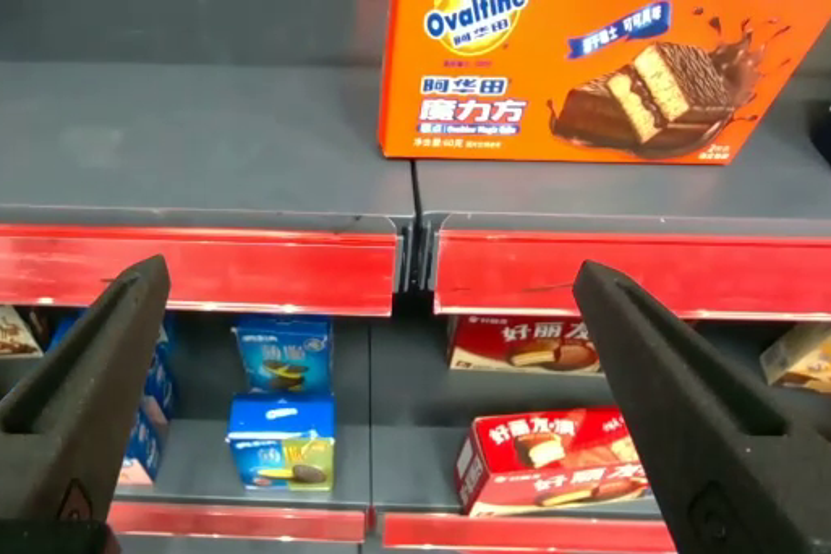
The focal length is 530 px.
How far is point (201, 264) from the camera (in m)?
0.253
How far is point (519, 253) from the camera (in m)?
0.245
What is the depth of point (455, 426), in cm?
61.8
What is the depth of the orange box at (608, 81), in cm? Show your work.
Actual span ≈ 17.8 cm
Edges: (384, 81), (784, 81)
Apparent span = 784 - 384 = 400 px
Distance from the camera = focal length · actual span / apparent span = 530 · 17.8 / 400 = 23.6 cm
